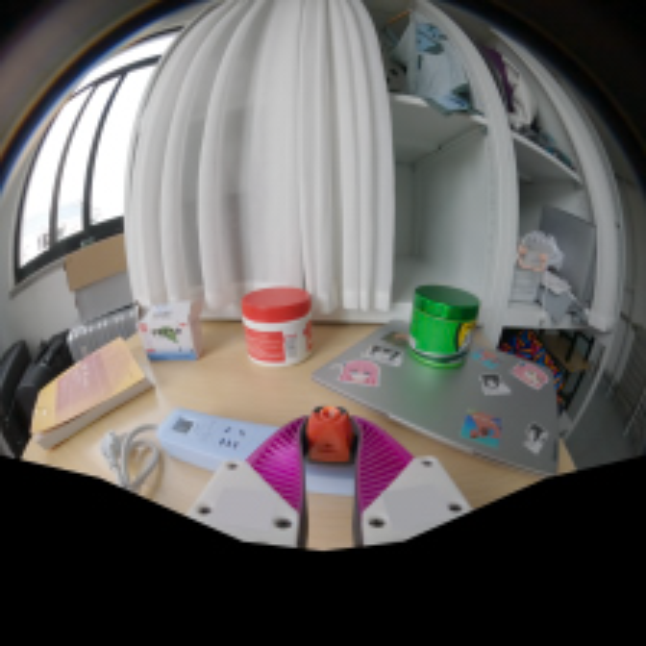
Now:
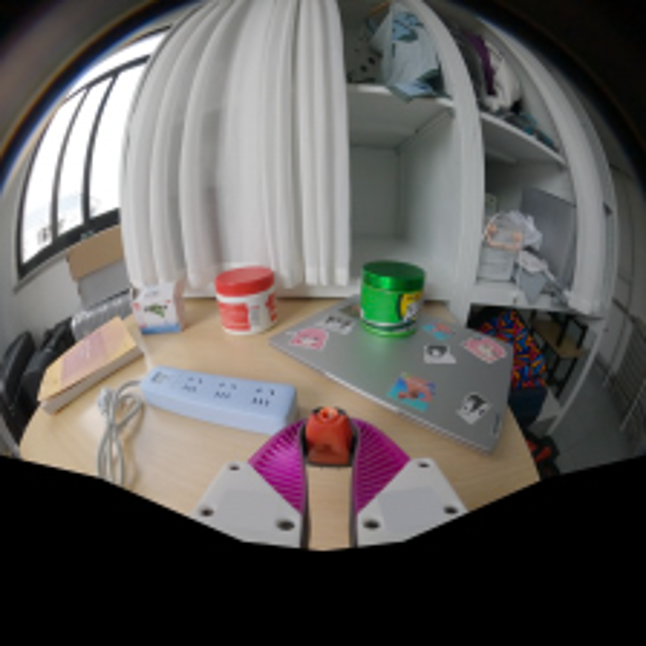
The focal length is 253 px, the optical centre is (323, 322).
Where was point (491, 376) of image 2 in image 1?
[542, 403]
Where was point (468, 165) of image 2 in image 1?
[503, 185]
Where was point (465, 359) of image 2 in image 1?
[518, 387]
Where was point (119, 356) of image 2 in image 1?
[124, 388]
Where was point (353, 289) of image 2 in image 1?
[392, 315]
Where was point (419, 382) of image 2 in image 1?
[486, 417]
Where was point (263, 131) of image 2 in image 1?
[301, 132]
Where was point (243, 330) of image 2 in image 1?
[277, 361]
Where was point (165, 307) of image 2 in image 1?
[179, 330]
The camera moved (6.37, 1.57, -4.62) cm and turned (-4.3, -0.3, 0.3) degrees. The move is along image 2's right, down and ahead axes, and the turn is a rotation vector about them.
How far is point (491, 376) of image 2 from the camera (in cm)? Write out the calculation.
Same point in image 1: (542, 403)
Lens distortion: too large to triangulate
Estimated depth ≈ 25.5 cm
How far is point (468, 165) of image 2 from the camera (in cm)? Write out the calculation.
Same point in image 1: (503, 185)
Lens distortion: too large to triangulate
Estimated depth ≈ 34.9 cm
